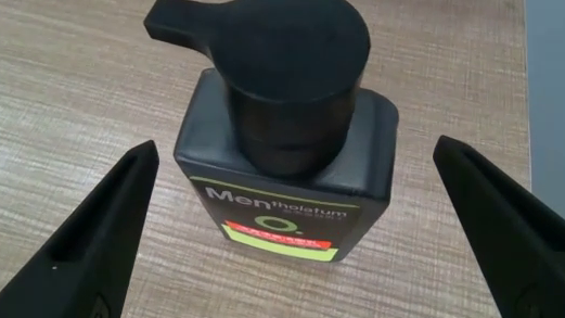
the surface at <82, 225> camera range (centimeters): 8.0
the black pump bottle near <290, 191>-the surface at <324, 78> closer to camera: surface at <324, 78>
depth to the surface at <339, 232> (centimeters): 13.0
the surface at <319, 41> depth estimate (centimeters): 7.5
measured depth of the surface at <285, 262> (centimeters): 19.5
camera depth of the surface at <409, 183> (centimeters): 21.3
